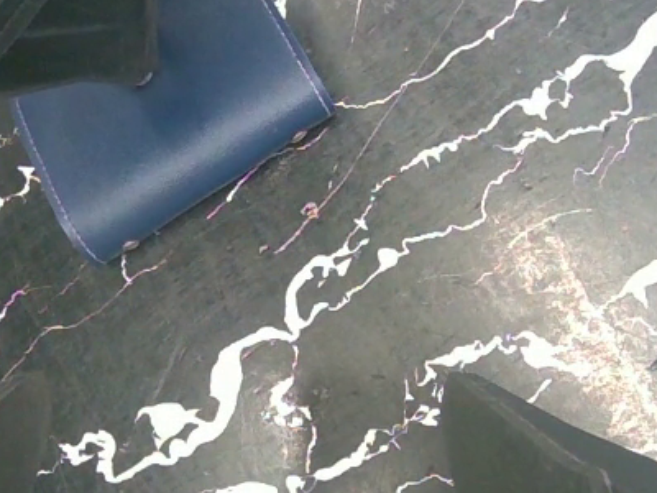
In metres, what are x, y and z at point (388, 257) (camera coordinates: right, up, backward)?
(0.019, -0.004, -0.244)

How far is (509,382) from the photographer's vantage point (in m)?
0.228

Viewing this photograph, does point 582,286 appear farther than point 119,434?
No

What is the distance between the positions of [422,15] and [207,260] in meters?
0.114

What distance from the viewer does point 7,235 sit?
279mm

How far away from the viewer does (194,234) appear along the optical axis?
261mm

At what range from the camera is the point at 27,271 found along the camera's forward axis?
0.274m

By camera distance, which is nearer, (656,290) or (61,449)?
(656,290)

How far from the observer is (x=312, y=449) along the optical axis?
0.777 ft

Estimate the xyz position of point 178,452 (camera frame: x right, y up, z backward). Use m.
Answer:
(-0.054, -0.074, -0.246)

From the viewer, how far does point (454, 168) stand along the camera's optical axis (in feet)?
0.802

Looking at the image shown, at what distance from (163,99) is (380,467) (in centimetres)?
14.5

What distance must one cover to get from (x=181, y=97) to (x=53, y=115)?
0.051 meters

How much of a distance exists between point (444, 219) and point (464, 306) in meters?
0.030

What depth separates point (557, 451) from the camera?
0.098 meters

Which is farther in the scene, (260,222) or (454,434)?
(260,222)

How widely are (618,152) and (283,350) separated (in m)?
0.124

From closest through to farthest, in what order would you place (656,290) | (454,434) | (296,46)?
(454,434) → (656,290) → (296,46)

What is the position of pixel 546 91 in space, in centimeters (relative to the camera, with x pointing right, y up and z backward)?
(6.9, 5.0, -24.3)

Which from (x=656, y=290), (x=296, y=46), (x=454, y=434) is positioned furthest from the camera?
(x=296, y=46)

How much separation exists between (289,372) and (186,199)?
0.071 metres

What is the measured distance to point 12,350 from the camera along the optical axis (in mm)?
269

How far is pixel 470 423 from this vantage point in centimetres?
13.1
